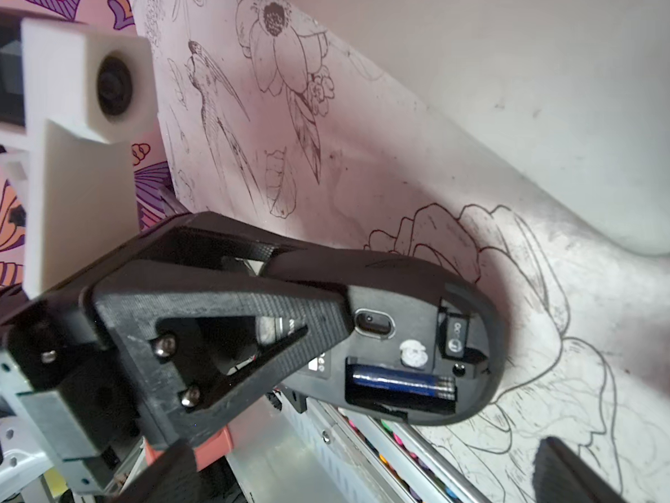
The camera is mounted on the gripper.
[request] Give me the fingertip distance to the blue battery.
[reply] approximately 0.047 m
